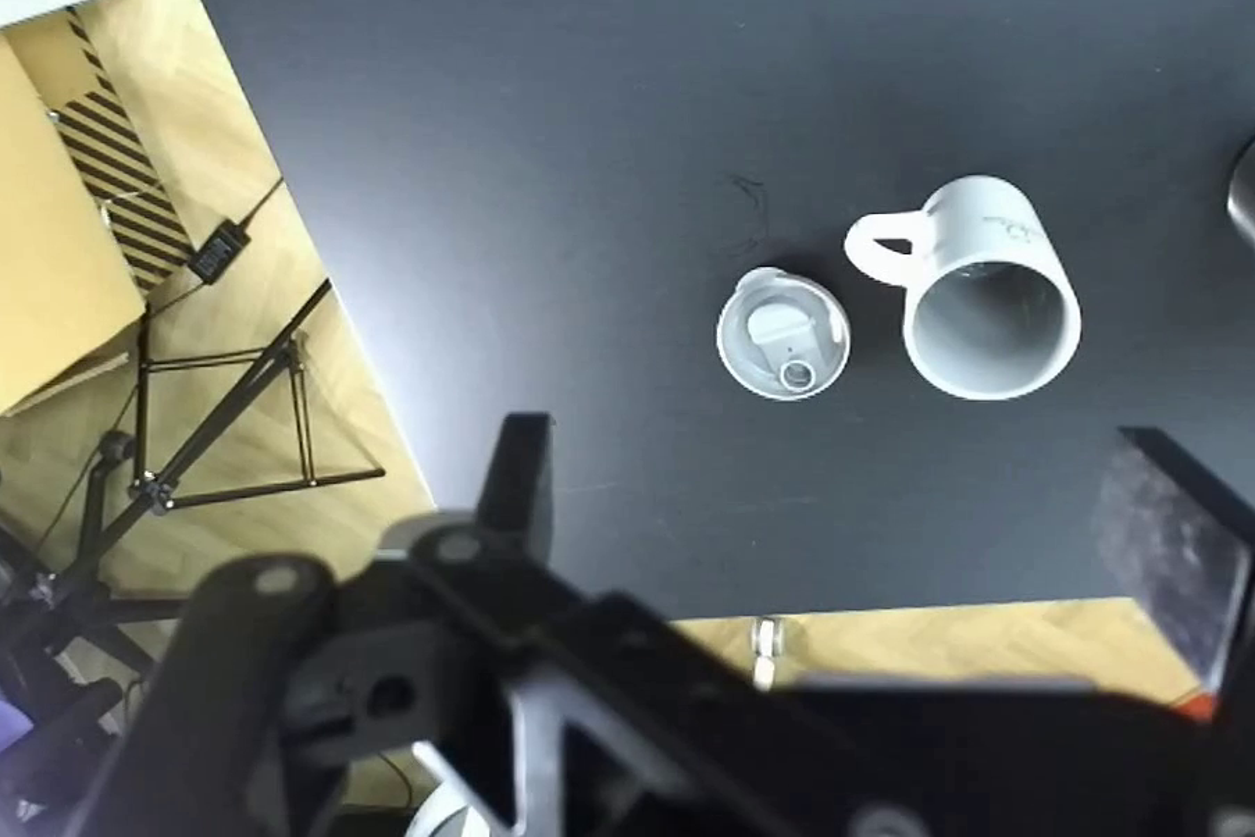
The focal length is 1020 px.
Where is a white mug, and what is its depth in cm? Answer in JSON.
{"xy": [988, 331], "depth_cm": 58.3}
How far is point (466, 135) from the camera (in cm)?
66.9
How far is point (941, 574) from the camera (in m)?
0.772
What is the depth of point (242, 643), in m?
0.097
